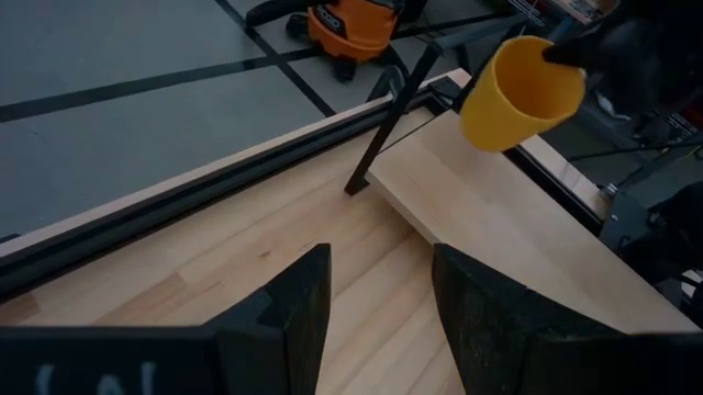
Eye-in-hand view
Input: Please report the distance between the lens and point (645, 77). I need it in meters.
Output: approx. 0.237 meters
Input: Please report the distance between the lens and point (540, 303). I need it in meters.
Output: approx. 0.068 meters
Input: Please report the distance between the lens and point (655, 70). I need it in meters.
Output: approx. 0.239 meters
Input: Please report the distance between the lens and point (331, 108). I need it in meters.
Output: approx. 1.846 meters
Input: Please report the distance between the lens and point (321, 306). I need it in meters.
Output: approx. 0.087 meters
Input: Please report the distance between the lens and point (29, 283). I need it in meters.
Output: approx. 0.228 meters
